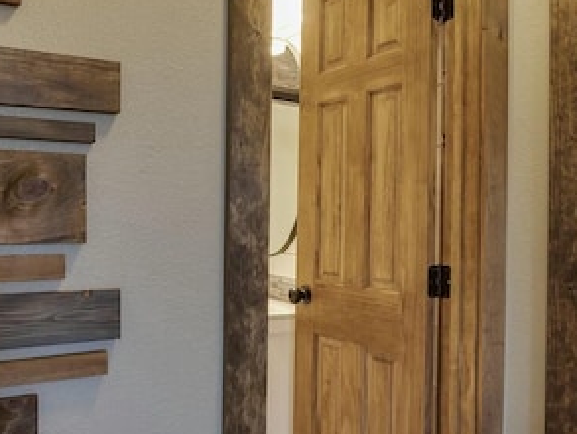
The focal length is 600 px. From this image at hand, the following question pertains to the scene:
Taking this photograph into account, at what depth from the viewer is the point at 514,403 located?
171cm

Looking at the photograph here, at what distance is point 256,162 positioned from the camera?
4.17 ft

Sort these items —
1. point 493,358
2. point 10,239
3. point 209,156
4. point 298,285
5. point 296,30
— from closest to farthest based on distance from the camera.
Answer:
point 10,239
point 209,156
point 493,358
point 298,285
point 296,30

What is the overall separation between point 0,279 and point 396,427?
1295 mm

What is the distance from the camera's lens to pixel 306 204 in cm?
230

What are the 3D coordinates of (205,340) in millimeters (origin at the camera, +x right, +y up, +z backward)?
(-168, -252, -1242)

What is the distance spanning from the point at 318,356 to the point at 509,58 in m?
1.22

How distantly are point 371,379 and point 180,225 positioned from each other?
104 cm

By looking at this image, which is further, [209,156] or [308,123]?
[308,123]

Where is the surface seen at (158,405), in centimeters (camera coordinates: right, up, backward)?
(-25, -37, -119)

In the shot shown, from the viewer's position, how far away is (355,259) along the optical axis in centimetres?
204

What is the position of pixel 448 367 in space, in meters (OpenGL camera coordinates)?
(0.47, -0.44, -1.73)

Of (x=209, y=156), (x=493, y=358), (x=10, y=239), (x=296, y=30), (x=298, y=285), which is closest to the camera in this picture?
(x=10, y=239)

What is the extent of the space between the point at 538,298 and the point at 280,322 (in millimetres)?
1059

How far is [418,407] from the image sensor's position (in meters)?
1.79

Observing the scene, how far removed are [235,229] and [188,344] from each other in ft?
0.82

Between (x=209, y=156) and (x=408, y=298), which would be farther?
(x=408, y=298)

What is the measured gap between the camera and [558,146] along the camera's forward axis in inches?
64.9

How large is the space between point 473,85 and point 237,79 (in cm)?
75

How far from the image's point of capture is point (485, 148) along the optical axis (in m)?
1.64

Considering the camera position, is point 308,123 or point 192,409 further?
point 308,123

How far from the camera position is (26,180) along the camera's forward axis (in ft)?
3.47

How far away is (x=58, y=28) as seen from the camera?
42.9 inches
